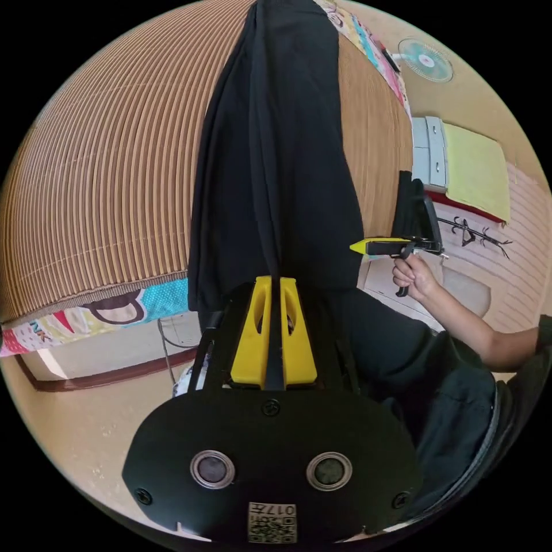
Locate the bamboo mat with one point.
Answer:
(103, 161)

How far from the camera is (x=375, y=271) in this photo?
2856 millimetres

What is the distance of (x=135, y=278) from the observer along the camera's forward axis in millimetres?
230

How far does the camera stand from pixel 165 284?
27.5cm

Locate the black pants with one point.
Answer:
(276,149)

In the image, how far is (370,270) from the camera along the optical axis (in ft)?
9.634
